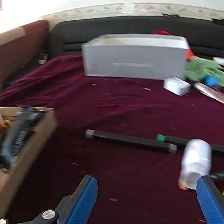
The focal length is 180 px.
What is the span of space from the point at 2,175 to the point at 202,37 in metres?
1.496

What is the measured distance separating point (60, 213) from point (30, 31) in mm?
1791

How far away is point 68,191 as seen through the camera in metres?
0.222

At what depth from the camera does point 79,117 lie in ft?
1.180

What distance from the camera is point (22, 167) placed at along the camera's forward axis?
9.39 inches

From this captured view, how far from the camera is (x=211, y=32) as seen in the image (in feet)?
3.874

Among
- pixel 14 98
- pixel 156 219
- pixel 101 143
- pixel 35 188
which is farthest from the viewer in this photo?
pixel 14 98

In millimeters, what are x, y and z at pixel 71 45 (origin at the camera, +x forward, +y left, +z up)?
(1527, 382, 605)

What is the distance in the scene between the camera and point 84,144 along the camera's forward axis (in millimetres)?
295

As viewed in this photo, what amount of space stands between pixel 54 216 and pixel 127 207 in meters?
0.147

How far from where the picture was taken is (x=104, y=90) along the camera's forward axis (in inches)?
17.48

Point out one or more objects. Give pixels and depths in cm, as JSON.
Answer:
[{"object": "white bottle", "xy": [196, 164], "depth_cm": 18.9}, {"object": "dark headboard", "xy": [149, 27], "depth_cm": 132.4}, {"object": "white charger", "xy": [177, 85], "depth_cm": 39.4}, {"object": "grey box", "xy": [136, 59], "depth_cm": 45.0}]

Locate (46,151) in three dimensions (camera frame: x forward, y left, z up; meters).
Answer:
(0.290, 0.116, -0.065)

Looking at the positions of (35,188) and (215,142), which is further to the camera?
(215,142)

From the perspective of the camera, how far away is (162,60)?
16.86 inches

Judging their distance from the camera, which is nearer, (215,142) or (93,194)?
(93,194)

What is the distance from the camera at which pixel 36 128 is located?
11.09 inches

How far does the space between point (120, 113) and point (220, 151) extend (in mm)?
200
